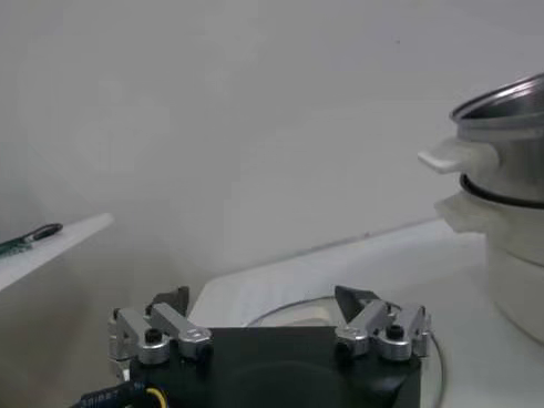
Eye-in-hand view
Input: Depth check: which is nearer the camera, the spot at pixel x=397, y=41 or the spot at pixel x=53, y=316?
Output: The spot at pixel x=397, y=41
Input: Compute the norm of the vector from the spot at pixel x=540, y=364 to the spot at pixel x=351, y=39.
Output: 53.6cm
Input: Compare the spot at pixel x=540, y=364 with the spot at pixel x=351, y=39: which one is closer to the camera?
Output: The spot at pixel x=540, y=364
